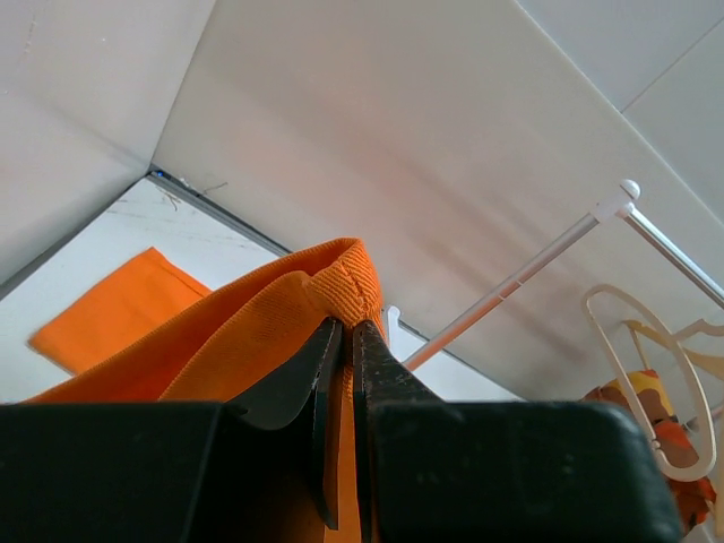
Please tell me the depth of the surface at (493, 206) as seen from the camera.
The depth is 82.5 cm.

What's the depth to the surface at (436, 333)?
Maybe 100.3 cm.

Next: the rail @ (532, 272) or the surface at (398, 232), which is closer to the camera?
The rail @ (532, 272) is the nearer one.

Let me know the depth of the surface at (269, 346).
Roughly 15.7 cm from the viewpoint.

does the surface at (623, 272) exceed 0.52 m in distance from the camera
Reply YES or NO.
YES

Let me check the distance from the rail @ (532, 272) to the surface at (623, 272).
Roughly 39.5 cm in a straight line.

